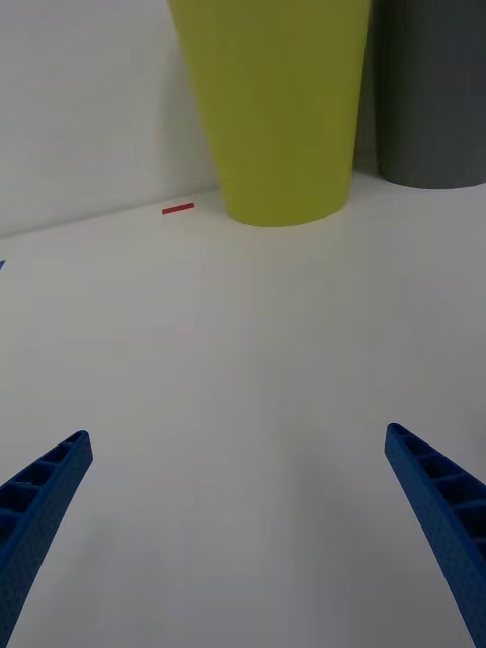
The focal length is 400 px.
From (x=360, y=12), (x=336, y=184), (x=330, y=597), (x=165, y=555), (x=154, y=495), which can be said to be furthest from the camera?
(x=336, y=184)

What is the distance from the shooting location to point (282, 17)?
32.7cm

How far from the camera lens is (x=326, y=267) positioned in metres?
0.381

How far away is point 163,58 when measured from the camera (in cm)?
47.7

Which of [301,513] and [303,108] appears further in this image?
[303,108]

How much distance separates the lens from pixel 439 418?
233 mm

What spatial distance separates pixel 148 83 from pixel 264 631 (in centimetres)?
55.4

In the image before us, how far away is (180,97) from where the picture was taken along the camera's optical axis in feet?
1.667

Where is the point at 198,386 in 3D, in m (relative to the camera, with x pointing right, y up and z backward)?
(-0.031, -0.043, -0.287)

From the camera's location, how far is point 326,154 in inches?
16.53

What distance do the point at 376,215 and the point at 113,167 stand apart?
0.356 metres

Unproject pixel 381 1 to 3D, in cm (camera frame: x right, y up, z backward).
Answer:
(14.4, 33.5, -40.7)

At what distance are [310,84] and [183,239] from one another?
0.695ft

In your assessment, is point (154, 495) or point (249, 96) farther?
point (249, 96)

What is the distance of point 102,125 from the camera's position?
0.512 metres

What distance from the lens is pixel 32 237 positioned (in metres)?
0.566

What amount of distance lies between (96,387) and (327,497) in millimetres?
188

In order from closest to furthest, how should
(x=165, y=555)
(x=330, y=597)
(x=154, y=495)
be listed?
1. (x=330, y=597)
2. (x=165, y=555)
3. (x=154, y=495)

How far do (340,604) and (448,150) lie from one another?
1.511 ft

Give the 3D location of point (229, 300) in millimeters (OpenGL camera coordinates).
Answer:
(-11, 24, -366)

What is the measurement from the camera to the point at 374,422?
0.785ft

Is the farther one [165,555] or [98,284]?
[98,284]

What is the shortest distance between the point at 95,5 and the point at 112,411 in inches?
17.70
